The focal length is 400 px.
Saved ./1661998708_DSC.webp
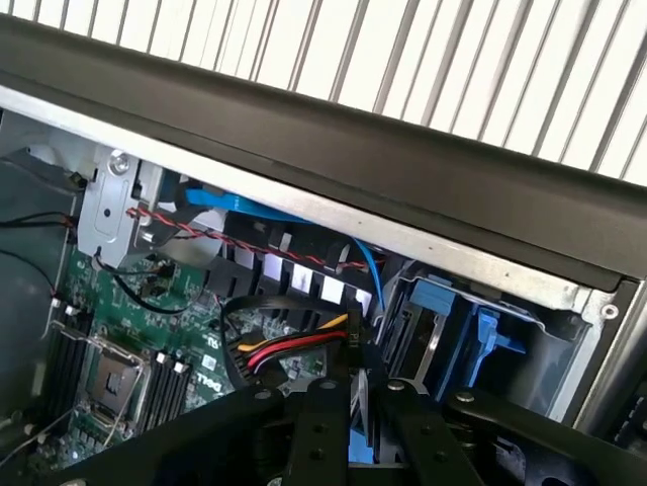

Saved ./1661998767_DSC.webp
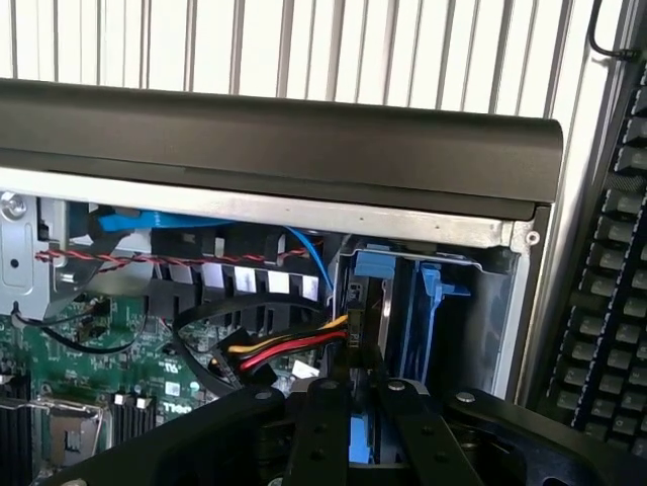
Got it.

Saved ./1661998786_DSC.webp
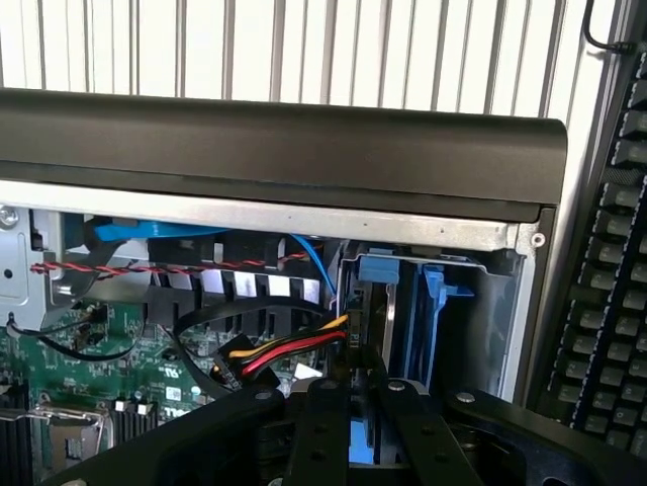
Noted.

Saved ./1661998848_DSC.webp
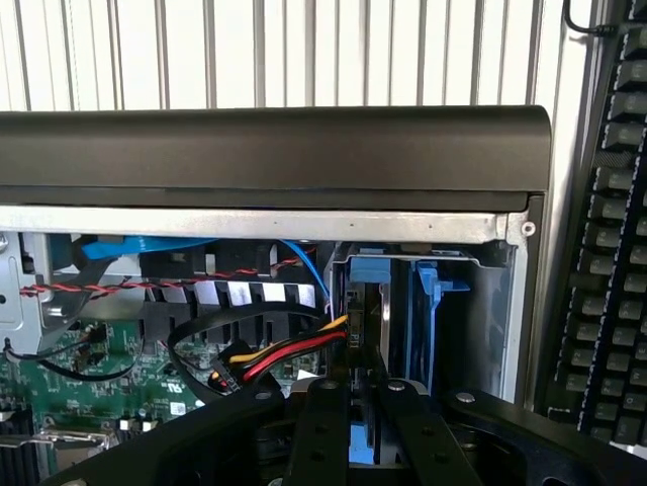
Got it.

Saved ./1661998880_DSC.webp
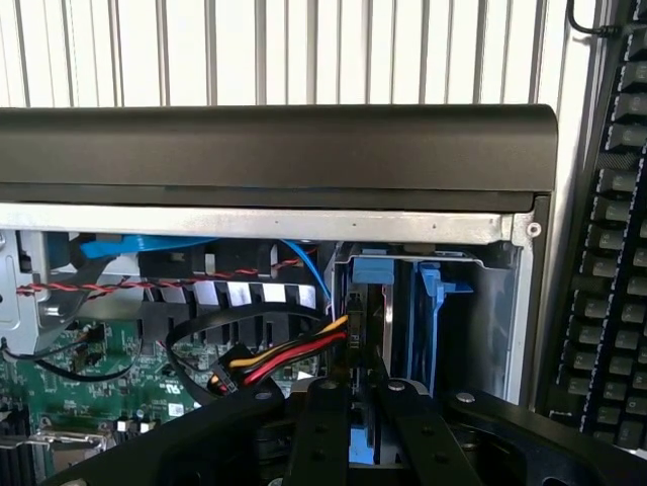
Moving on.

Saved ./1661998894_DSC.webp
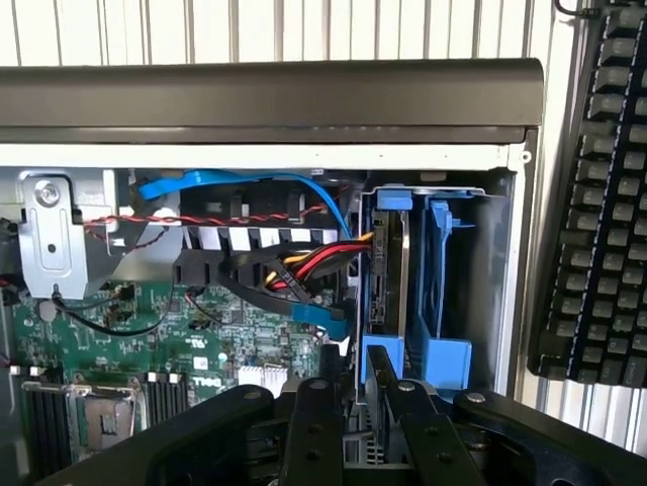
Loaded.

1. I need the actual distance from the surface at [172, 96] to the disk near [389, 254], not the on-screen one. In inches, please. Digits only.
5.0
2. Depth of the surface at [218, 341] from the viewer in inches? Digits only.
14.4
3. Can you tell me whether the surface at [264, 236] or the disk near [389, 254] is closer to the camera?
disk near [389, 254]
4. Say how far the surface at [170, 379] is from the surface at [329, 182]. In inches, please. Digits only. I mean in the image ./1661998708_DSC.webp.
11.9
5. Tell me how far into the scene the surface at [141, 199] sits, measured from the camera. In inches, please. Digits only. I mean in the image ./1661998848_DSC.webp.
6.0
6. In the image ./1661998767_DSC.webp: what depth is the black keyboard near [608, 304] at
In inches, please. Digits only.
10.9
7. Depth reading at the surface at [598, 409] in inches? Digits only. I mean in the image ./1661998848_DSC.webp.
11.2
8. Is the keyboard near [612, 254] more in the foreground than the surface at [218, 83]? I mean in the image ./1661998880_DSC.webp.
Yes
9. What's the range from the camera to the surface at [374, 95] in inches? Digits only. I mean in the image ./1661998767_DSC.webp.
12.3
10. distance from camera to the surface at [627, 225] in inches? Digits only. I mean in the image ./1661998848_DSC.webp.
10.3
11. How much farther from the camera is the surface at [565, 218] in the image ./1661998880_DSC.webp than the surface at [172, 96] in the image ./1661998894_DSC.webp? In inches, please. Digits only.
4.6
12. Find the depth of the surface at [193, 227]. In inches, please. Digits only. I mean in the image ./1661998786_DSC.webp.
6.6
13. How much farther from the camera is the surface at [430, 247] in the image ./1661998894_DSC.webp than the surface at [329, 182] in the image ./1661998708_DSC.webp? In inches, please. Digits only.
3.6
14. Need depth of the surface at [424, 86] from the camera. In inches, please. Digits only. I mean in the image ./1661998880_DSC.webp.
11.7
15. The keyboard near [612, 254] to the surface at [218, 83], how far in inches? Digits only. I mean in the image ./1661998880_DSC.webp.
12.3
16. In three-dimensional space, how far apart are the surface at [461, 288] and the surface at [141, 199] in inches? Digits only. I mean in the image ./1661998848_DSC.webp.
5.8
